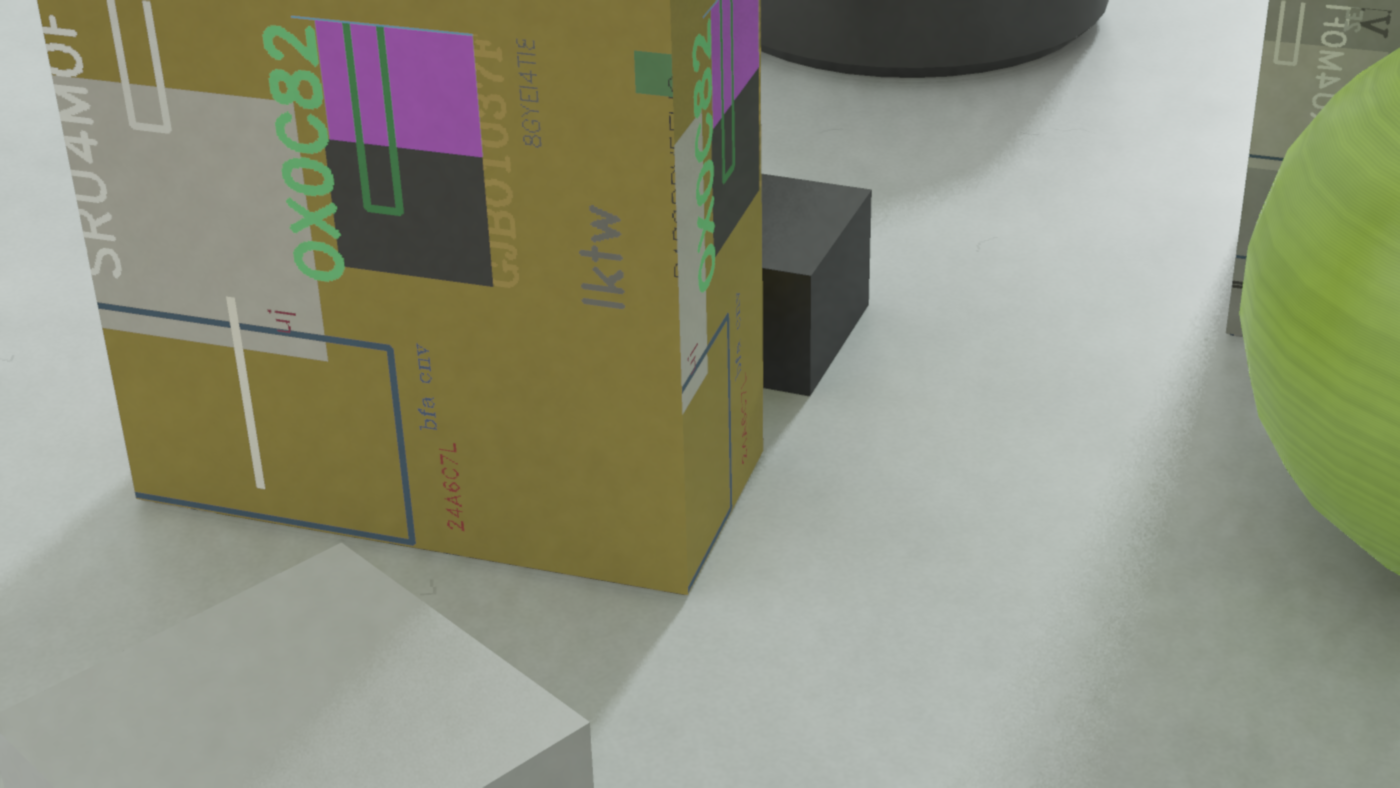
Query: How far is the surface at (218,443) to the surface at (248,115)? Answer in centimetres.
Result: Estimated: 5.5 centimeters.
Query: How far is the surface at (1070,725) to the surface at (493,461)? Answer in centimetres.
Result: Estimated: 8.6 centimeters.
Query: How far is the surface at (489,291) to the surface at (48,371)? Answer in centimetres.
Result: Estimated: 11.0 centimeters.
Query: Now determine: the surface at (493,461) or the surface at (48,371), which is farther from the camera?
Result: The surface at (48,371) lies farther out.
